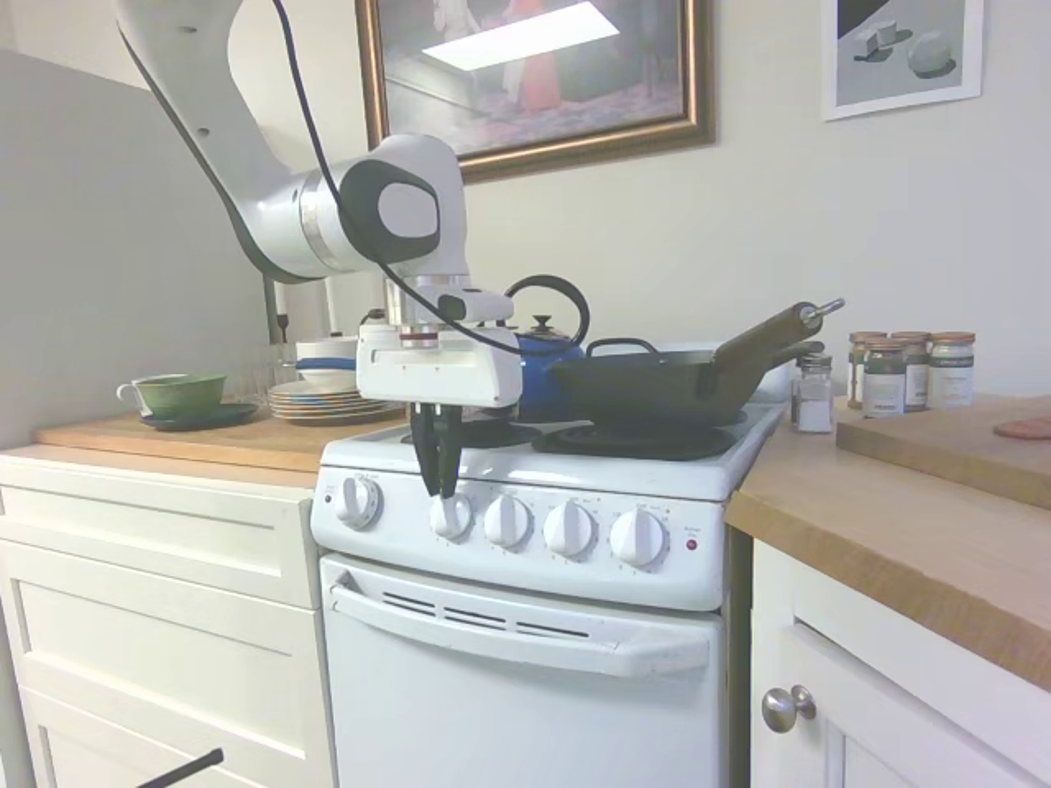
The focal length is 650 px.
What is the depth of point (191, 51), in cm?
47.4
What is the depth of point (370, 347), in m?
0.685
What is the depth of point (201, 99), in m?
0.516
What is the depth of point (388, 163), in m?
0.545
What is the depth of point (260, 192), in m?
0.571
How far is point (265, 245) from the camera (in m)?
0.575
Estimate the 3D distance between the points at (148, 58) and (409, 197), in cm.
20.8
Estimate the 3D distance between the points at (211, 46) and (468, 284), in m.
0.280
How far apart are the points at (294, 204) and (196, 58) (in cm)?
12.1
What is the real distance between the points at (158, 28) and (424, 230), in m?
0.229
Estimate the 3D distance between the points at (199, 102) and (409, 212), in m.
0.181
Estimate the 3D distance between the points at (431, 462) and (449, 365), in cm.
10.8
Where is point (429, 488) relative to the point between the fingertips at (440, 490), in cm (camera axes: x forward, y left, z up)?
-0.6, 1.1, 0.3
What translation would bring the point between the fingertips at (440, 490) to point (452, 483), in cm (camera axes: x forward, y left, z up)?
-0.2, -1.2, 0.7
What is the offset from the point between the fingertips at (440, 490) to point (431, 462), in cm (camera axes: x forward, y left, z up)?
-1.0, 0.9, 3.0
